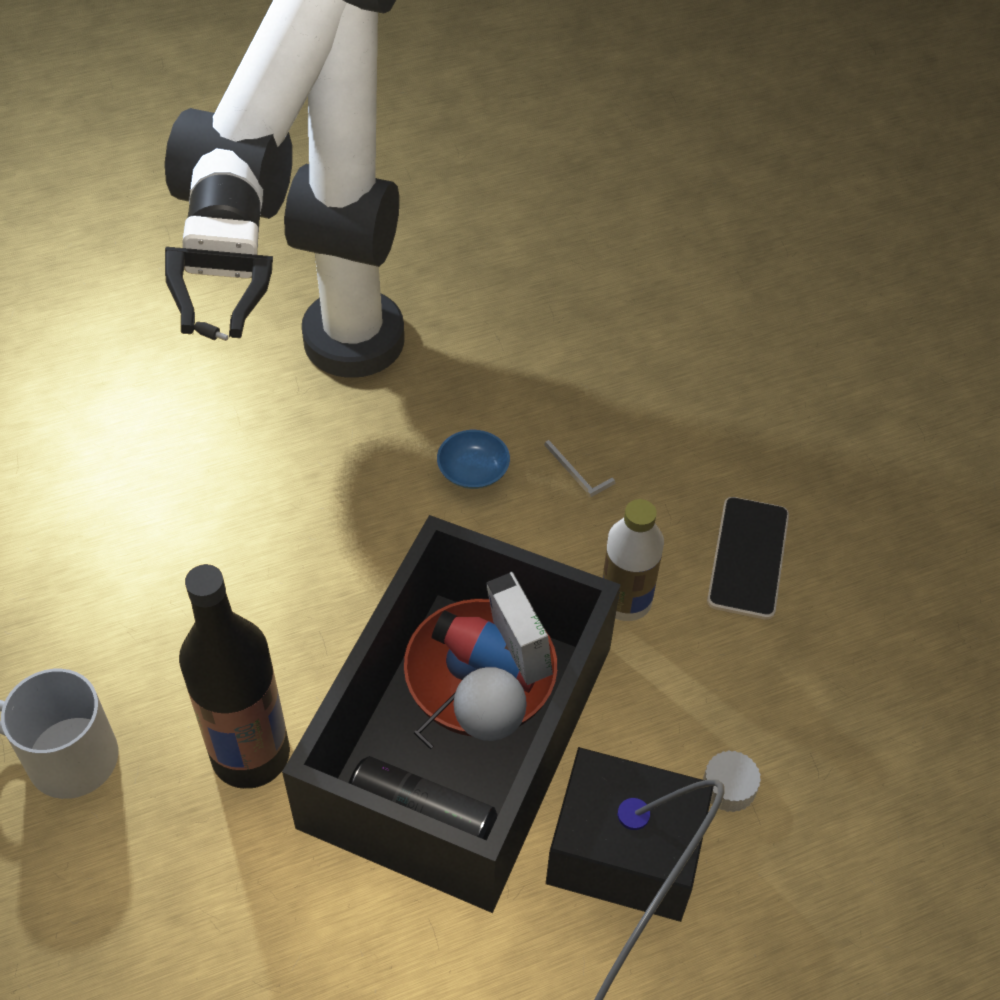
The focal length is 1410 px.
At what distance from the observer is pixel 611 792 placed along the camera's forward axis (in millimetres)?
1253

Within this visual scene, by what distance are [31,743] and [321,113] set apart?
676 millimetres

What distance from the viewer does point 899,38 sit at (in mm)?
2059

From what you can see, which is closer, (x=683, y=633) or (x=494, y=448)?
(x=683, y=633)

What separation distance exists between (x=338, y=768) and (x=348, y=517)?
30.5cm

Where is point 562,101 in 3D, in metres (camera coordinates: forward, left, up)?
(1.957, -0.087, 0.552)

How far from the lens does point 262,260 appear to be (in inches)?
51.24

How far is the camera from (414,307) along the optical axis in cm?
171.5

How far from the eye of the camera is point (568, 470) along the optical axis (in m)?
1.564

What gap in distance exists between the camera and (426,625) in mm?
1384

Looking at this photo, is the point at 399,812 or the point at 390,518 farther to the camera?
the point at 390,518

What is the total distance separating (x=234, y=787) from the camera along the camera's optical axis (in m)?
1.336

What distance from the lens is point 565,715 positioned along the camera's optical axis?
4.201ft

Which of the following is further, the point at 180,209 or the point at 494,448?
the point at 180,209

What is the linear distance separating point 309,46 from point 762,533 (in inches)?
26.74

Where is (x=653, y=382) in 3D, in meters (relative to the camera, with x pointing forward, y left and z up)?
(1.651, -0.179, 0.137)

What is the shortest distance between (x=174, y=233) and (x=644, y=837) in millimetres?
997

